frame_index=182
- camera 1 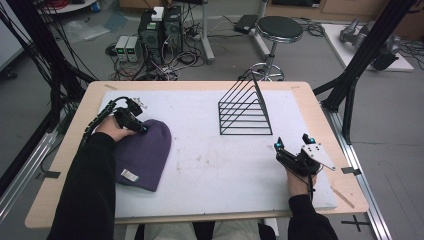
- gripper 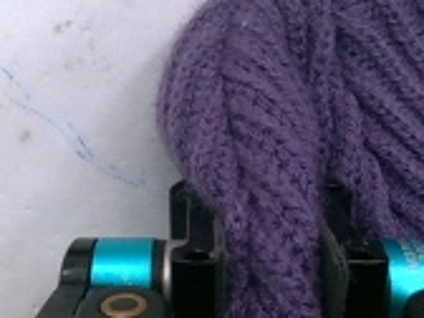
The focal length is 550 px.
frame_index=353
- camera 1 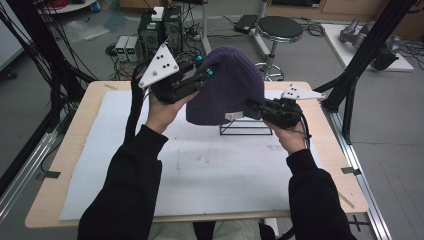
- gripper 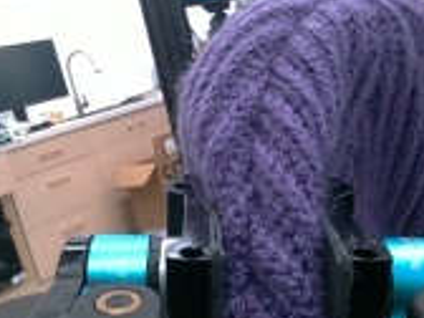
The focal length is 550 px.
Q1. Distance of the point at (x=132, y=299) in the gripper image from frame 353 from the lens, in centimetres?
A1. The distance from the camera to the point at (x=132, y=299) in the gripper image from frame 353 is 7.2 centimetres.

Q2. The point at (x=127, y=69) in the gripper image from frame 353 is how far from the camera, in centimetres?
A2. Measured from the camera, the point at (x=127, y=69) in the gripper image from frame 353 is 385.2 centimetres away.

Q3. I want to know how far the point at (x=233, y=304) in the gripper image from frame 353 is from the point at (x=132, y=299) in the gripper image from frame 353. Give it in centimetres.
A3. The distance separating the point at (x=233, y=304) in the gripper image from frame 353 and the point at (x=132, y=299) in the gripper image from frame 353 is roughly 1.8 centimetres.

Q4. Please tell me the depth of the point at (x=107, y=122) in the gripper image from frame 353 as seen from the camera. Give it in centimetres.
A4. As far as I can tell, the point at (x=107, y=122) in the gripper image from frame 353 is 321.1 centimetres from the camera.

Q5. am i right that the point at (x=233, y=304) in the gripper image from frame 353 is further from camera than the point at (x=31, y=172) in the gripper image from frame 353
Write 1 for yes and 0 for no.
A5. 0

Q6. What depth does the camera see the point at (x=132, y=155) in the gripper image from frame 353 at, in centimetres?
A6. The camera depth at the point at (x=132, y=155) in the gripper image from frame 353 is 332.3 centimetres.

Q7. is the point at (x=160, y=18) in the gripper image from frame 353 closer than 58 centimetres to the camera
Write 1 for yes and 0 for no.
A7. 0

